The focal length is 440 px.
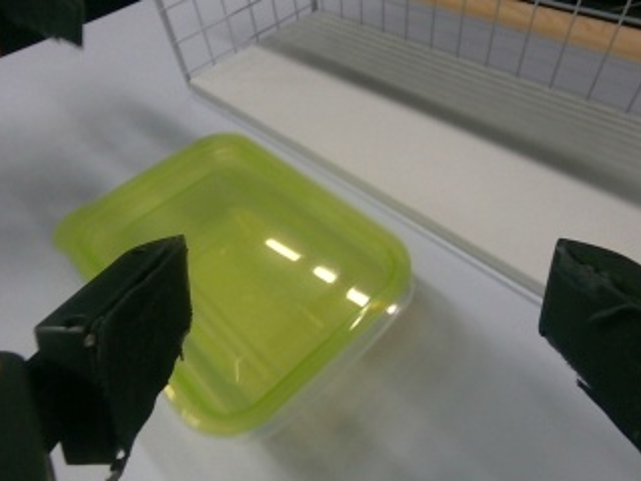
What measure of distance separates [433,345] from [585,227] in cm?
10.4

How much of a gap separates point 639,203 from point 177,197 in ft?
0.859

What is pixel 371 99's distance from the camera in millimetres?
321

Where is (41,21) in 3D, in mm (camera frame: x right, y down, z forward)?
(-139, -109, 215)

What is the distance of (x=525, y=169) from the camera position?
259 mm

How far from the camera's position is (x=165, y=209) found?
0.858ft

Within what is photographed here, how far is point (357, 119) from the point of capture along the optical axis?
308 mm

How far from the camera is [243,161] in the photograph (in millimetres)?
260

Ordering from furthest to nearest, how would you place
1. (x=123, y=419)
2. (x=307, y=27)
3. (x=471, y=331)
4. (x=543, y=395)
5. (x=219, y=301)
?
(x=307, y=27)
(x=219, y=301)
(x=471, y=331)
(x=543, y=395)
(x=123, y=419)

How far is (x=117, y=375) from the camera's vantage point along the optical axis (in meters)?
0.064

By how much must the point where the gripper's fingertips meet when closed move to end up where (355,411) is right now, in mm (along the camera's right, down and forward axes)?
(7, 70, 83)

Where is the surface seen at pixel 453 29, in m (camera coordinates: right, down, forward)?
(0.112, -0.178, 0.364)

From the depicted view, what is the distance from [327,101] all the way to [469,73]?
0.110 metres

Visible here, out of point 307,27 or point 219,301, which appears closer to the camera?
point 219,301

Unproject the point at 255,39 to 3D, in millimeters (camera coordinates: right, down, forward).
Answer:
(-60, -185, 399)

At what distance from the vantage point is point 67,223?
0.717ft

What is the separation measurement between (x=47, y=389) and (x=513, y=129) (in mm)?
291

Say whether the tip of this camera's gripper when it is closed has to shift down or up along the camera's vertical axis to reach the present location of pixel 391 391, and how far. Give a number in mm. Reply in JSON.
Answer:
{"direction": "down", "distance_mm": 63}

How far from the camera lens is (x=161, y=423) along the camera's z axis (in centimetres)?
20.0

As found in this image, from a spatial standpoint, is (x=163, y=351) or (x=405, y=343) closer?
(x=163, y=351)

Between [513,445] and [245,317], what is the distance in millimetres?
138

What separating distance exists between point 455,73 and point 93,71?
1.117ft

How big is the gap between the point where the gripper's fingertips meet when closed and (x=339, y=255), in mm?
134

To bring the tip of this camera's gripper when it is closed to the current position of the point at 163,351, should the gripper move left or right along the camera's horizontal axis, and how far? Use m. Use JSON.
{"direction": "left", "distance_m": 0.037}

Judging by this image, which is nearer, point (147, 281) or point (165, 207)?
point (147, 281)

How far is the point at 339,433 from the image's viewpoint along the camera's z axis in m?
0.190

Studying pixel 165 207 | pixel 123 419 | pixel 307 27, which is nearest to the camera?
pixel 123 419
